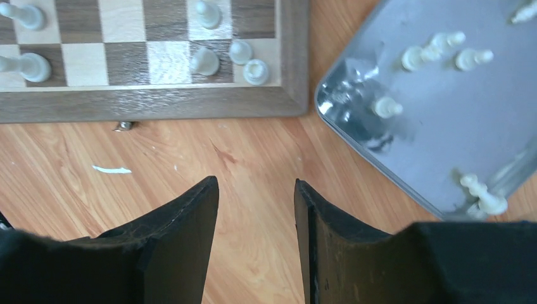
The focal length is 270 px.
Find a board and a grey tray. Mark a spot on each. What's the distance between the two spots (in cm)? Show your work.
Board: at (118, 45), depth ≈ 19.1 cm
Grey tray: at (463, 131), depth ≈ 22.4 cm
Difference across the image ≈ 27.5 cm
Depth difference = 22.4 − 19.1 = 3.3 cm
Straight-line distance = √(difference across the image² + depth difference²) = √(27.5² + 3.3²) = 27.7 cm
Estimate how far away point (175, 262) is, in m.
0.081
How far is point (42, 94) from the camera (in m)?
0.198
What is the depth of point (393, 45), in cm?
21.2
